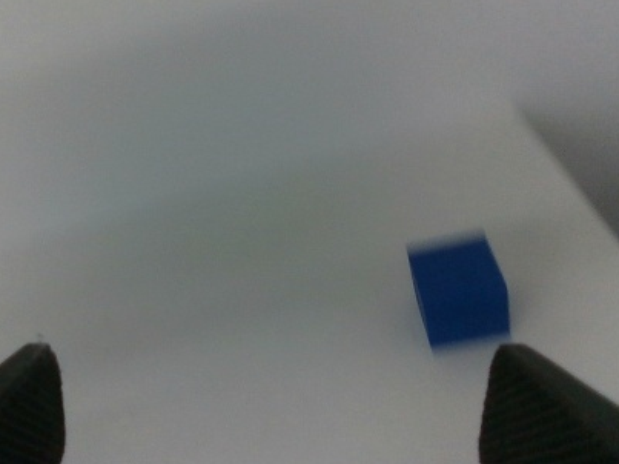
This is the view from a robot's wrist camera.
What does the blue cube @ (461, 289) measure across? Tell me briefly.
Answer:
Approximately 4.9 cm.
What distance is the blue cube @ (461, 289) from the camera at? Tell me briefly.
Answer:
40.4 cm or so.
